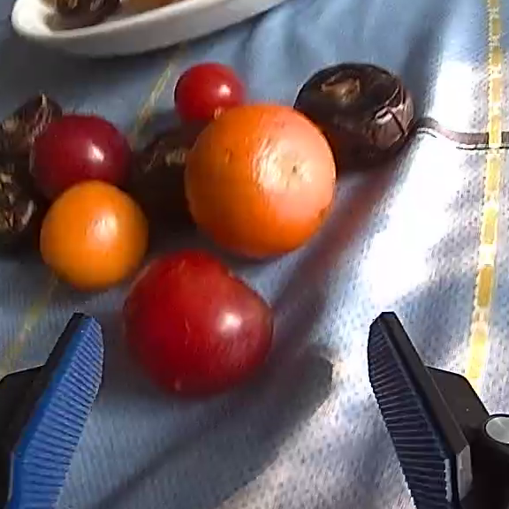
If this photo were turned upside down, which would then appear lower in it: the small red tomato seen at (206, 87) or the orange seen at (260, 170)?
the small red tomato
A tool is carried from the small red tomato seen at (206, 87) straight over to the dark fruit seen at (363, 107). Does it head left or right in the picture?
right
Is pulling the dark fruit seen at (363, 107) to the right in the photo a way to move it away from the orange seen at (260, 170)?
yes
